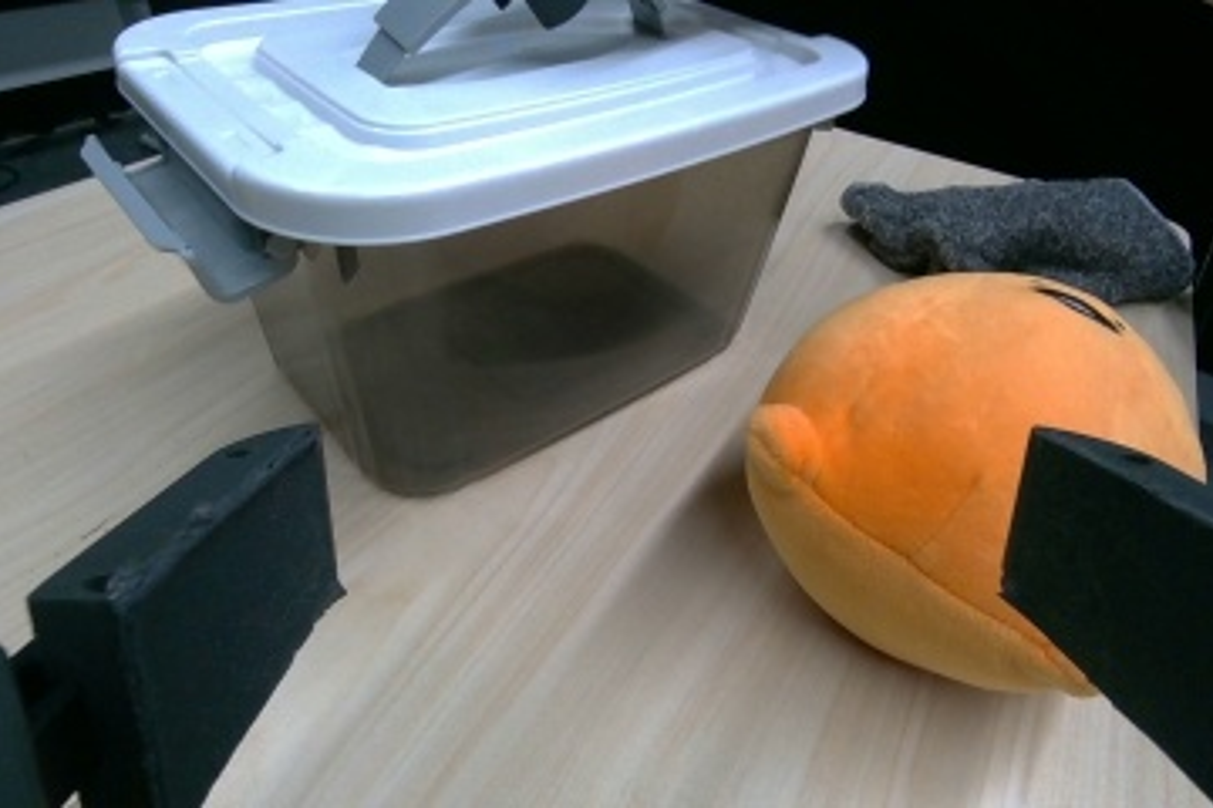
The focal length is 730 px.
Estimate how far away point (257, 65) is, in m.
0.237
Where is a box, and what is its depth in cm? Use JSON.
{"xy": [550, 183], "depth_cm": 19.2}
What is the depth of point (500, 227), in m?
0.215
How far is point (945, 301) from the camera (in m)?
0.217
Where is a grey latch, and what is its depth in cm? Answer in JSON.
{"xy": [237, 257], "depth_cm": 19.9}
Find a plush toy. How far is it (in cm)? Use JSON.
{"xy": [951, 361], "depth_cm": 19.5}
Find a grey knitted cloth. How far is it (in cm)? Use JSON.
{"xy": [1076, 230], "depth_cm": 41.2}
